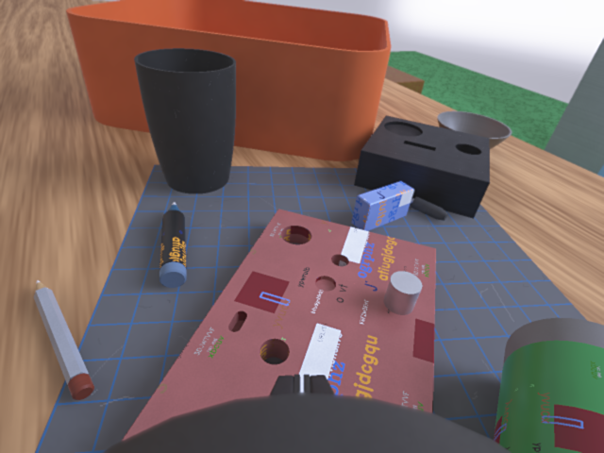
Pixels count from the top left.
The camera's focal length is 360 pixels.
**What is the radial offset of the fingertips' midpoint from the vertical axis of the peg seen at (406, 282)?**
4 in

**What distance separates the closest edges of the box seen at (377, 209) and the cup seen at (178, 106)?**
5 in

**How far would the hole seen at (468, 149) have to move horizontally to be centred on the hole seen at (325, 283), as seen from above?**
9 in

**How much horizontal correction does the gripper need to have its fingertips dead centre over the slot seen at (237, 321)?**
3 in

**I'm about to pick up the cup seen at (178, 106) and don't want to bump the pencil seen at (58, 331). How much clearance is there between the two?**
5 in

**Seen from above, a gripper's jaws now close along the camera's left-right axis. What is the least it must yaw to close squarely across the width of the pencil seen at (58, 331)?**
45 degrees

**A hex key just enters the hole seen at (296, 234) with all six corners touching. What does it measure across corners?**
1 in

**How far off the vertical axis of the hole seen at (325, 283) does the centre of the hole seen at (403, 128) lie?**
9 in

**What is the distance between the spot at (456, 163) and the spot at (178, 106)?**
10 in

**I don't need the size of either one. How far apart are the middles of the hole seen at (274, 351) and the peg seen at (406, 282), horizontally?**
3 in

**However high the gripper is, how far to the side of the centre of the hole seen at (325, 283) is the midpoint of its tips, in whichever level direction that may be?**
4 in

